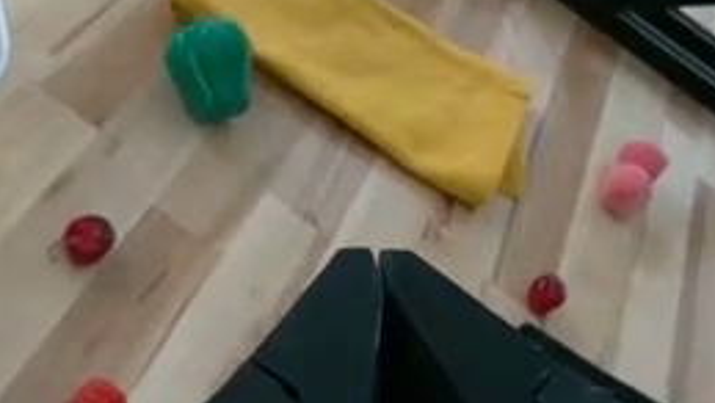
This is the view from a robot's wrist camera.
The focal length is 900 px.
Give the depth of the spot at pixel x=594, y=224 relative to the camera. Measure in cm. 60.1 cm
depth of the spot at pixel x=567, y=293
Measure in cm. 55.4 cm
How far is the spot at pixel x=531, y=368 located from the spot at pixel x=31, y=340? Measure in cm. 34.5 cm
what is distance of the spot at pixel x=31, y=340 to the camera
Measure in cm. 38.0 cm
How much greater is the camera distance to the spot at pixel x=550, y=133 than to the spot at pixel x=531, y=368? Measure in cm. 55.7 cm
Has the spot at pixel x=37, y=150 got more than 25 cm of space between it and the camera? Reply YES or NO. YES
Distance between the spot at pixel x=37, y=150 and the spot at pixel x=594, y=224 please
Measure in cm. 35.9 cm
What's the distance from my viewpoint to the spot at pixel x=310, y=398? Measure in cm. 6.8 cm
